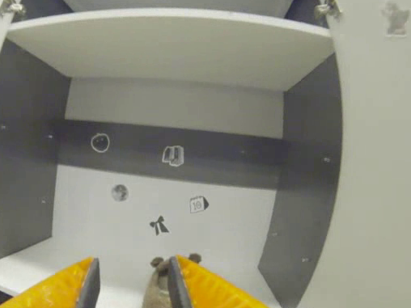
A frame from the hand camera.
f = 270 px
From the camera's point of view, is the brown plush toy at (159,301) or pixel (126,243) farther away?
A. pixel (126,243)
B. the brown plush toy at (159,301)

A. pixel (126,243)

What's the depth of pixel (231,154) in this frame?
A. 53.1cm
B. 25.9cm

A. 53.1cm

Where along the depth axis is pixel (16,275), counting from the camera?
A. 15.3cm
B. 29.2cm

B. 29.2cm

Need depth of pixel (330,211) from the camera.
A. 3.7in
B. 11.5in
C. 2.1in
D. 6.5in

B. 11.5in

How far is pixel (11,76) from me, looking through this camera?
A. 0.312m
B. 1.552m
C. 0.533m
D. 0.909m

A. 0.312m

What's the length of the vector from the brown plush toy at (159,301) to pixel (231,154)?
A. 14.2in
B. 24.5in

A. 14.2in

